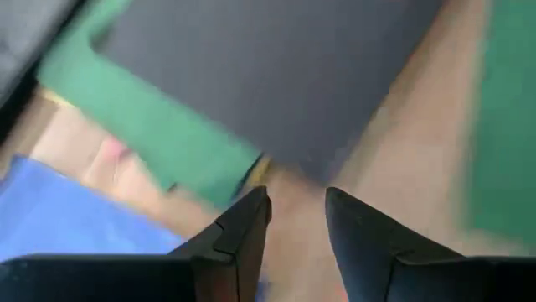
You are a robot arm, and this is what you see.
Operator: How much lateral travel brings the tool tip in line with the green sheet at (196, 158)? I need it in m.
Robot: 0.067 meters to the left
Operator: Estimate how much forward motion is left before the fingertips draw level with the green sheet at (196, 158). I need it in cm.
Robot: approximately 9.7 centimeters
